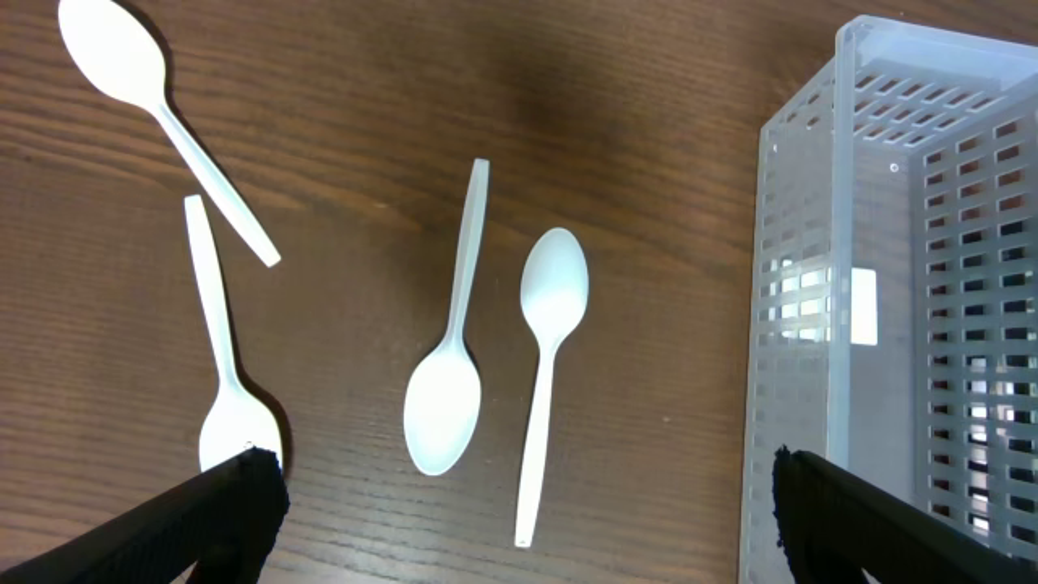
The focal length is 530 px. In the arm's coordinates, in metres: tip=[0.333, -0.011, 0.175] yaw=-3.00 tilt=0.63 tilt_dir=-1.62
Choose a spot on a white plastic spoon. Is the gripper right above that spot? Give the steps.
White plastic spoon: at (114, 49)
Going straight down, the gripper lands at: (472, 413)
Gap right in the image ≈ -0.192 m
Gap up in the image ≈ 0.187 m
Image right, in the arm's axes = (cos(yaw), sin(yaw)) = (cos(-3.00), sin(-3.00)) = (-0.990, -0.141)
Image up, in the arm's axes = (-sin(yaw), cos(yaw)) = (0.141, -0.990)
Move = gap right × image right + gap up × image up = -0.192 × (-0.990, -0.141) + 0.187 × (0.141, -0.990) = (0.216, -0.158) m
New position = tip + move = (0.333, -0.011) + (0.216, -0.158) = (0.549, -0.169) m
Length of the move = √(0.216² + (-0.158)²) = 0.268 m
Lined up (within 0.02 m)? 0.268 ≥ 0.02, so no
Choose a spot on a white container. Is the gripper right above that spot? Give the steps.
White container: at (892, 388)
Going straight down, the gripper lands at: (472, 413)
Gap right in the image ≈ 0.247 m
Gap up in the image ≈ 0.013 m
Image right, in the arm's axes = (cos(yaw), sin(yaw)) = (cos(-3.00), sin(-3.00)) = (-0.990, -0.141)
Image up, in the arm's axes = (-sin(yaw), cos(yaw)) = (0.141, -0.990)
Move = gap right × image right + gap up × image up = 0.247 × (-0.990, -0.141) + 0.013 × (0.141, -0.990) = (-0.243, -0.048) m
New position = tip + move = (0.333, -0.011) + (-0.243, -0.048) = (0.090, -0.059) m
Length of the move = √((-0.243)² + (-0.048)²) = 0.248 m
Lined up (within 0.02 m)? 0.248 ≥ 0.02, so no
